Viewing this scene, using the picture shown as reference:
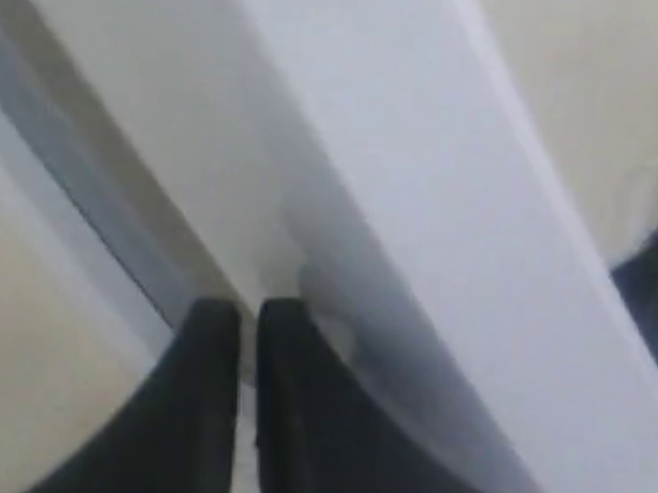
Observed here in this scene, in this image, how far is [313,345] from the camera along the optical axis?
0.11m

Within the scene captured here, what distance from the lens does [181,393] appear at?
94mm

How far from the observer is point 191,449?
3.31 inches

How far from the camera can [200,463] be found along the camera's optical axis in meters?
0.08

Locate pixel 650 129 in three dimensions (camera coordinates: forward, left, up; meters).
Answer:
(0.443, -0.158, 0.058)

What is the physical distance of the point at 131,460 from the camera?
8.0cm

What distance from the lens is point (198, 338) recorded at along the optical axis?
0.11 meters

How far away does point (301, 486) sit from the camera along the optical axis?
7.8 cm

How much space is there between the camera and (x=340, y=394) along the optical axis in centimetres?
9.6

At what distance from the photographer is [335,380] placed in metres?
0.10
